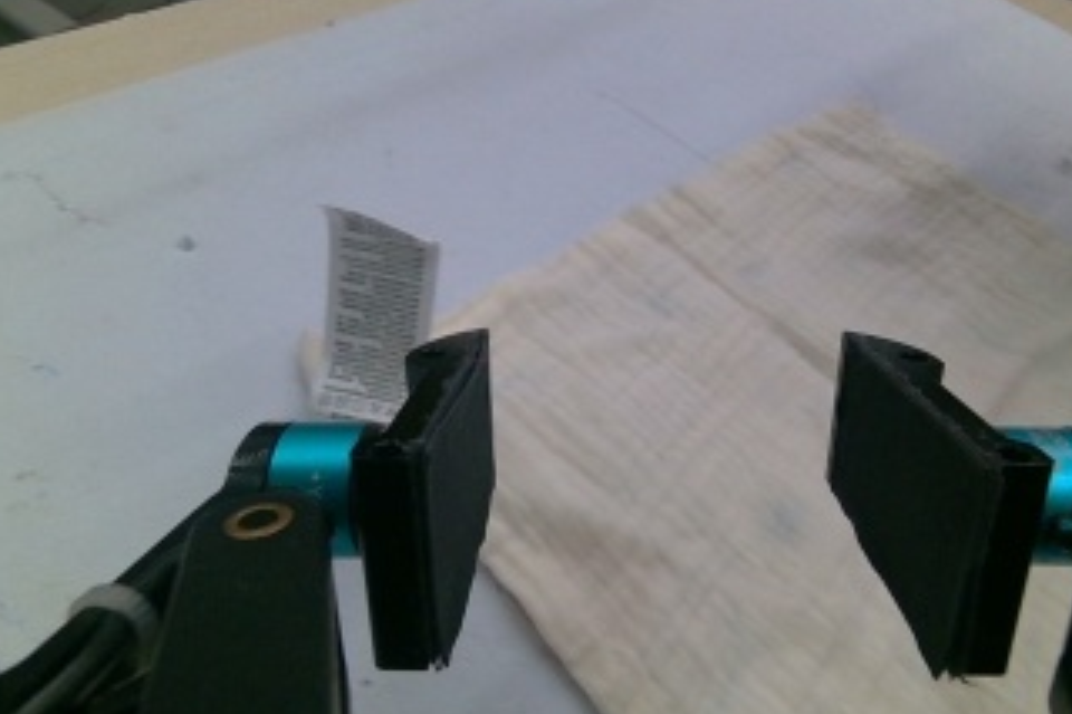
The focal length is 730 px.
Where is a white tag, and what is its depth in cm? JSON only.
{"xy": [373, 310], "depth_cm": 20.0}
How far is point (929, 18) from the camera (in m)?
0.451
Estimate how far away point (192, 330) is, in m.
0.225
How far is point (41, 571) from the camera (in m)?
0.176
